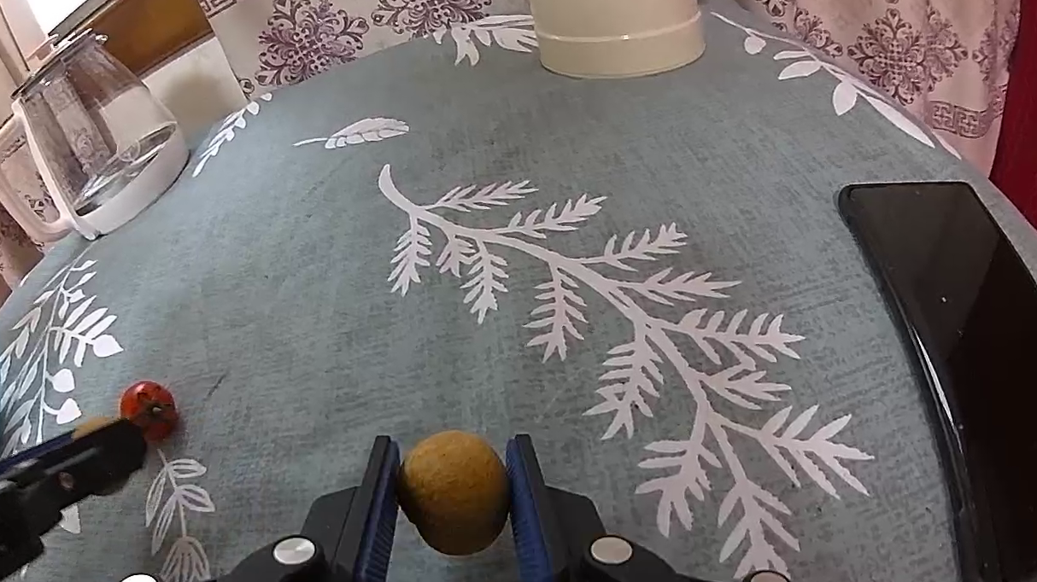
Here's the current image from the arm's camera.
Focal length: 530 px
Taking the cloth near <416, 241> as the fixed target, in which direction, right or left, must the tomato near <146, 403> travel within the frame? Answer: right
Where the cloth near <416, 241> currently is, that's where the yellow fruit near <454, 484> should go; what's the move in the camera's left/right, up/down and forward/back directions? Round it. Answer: 0.02 metres to the left, then 0.07 metres up, then 0.13 metres forward
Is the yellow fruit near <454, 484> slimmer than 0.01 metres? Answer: no
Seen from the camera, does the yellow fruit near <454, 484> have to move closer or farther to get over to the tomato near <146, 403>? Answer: farther
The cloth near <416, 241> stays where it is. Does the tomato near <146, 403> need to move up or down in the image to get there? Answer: up
